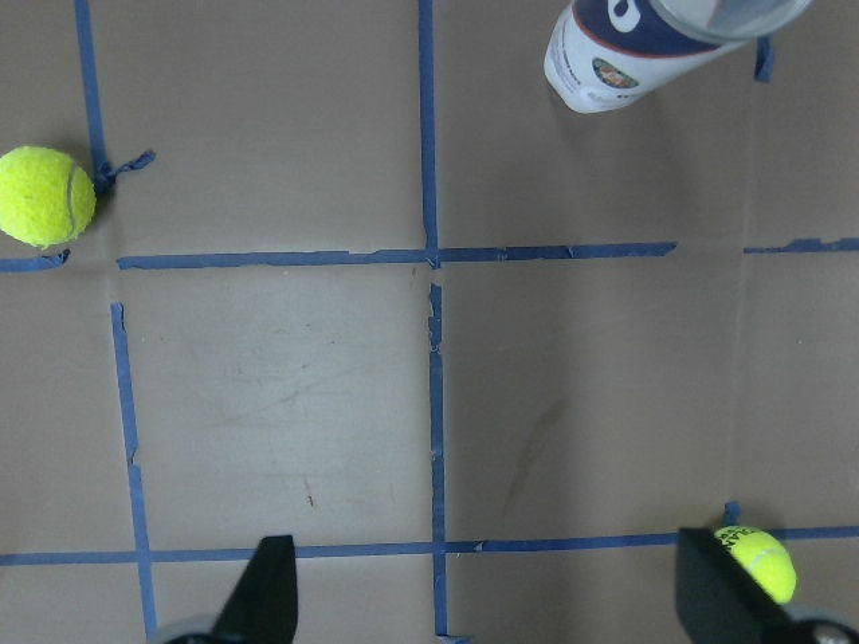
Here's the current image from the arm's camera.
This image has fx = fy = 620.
Robot, how far forward along the gripper's pointing direction is the tennis ball bucket at x=611, y=59 from your fingertips, in centimetres? Roughly is fine. Tell me briefly.
Answer:
Looks like 19 centimetres.
In the wrist cam, what up/down offset separates the end effector's pointing axis from the tennis ball bucket at x=611, y=59, in centimetres? Roughly is fine. Tell me briefly.
Answer:
18 centimetres up in the wrist view.
Please say if the tennis ball bucket at x=611, y=59 is on the left or right of the tool. Tell me briefly.
Answer:
From what I can see, right.
